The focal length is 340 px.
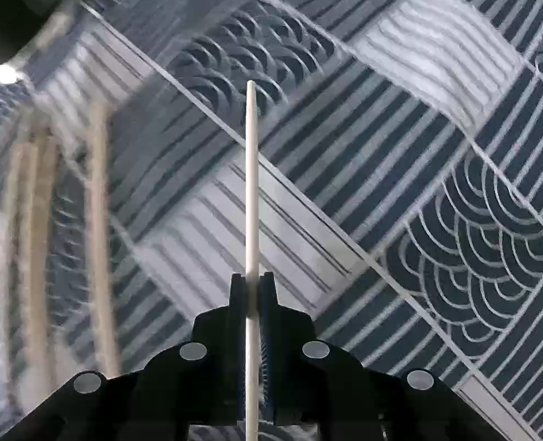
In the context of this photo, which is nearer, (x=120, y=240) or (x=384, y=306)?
(x=384, y=306)

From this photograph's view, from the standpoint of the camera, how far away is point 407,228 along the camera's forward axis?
139 mm

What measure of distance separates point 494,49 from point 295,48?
115mm

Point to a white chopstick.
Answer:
[252,185]

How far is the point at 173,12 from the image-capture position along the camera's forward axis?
0.18 metres

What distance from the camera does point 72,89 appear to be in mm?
184

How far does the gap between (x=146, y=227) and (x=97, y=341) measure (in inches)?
2.66

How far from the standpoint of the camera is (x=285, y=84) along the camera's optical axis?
0.16 m

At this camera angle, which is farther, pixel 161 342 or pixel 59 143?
pixel 59 143

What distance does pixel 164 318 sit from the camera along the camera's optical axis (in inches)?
5.91

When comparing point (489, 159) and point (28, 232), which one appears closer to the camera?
point (489, 159)

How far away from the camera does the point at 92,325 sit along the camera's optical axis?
156mm

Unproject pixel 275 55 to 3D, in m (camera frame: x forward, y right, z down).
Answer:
(0.162, 0.003, -0.085)

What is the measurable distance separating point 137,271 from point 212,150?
0.07m

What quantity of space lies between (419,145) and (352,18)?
3.14 inches

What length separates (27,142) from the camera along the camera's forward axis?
0.605 ft

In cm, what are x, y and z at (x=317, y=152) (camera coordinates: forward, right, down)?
(15.0, 2.1, -3.0)

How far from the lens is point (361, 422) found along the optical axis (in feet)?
0.19
